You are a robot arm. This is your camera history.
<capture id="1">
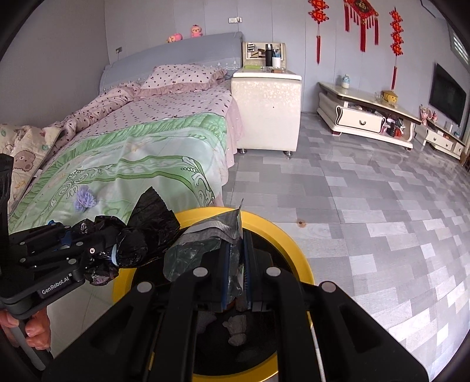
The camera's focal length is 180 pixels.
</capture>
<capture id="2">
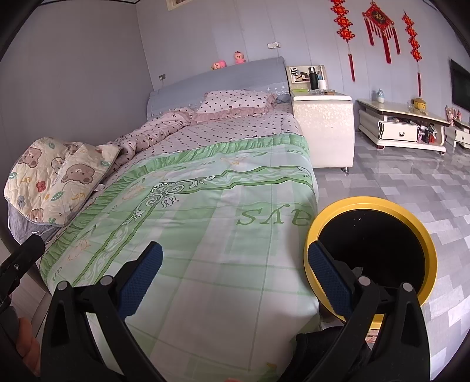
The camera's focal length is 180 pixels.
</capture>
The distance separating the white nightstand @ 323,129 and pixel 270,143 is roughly 0.67m.
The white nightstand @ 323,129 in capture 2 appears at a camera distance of 1.14m.
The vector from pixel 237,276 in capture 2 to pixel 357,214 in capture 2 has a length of 0.28m.
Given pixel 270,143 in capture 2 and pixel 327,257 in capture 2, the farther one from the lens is pixel 270,143 in capture 2.
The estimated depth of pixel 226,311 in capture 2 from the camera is 0.23m.
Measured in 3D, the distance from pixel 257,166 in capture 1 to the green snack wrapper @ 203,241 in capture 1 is 1.16m.
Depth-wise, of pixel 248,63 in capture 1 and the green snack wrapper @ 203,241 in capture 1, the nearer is the green snack wrapper @ 203,241 in capture 1.
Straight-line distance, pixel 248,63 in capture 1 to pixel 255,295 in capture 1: 2.06m.
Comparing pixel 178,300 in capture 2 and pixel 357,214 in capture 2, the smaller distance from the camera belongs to pixel 178,300 in capture 2.
